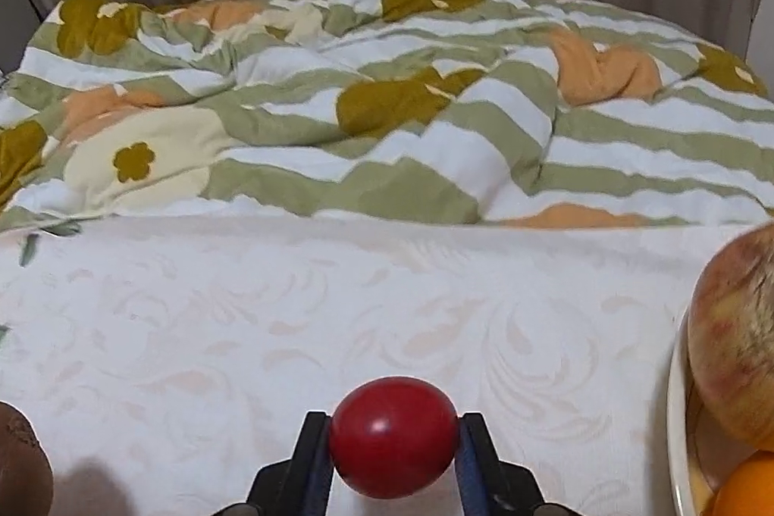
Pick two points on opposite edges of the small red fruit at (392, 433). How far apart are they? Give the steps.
Physical size ≈ 3.0 cm
Edge pixels: (383, 378), (403, 496)
Apparent size = √((403 − 383)² + (496 − 378)²) = 120 px
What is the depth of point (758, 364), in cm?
9.8
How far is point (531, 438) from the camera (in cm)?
16.5
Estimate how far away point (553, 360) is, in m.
0.18
